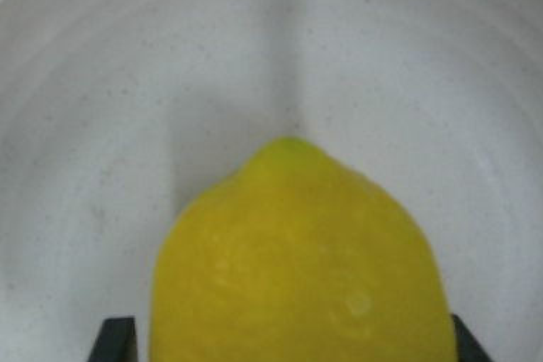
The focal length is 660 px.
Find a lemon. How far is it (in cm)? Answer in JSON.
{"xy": [291, 322], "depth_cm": 11.2}
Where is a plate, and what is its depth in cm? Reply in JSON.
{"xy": [129, 124], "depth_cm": 15.3}
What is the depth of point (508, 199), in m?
0.164
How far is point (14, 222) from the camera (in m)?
0.156
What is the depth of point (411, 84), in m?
0.155
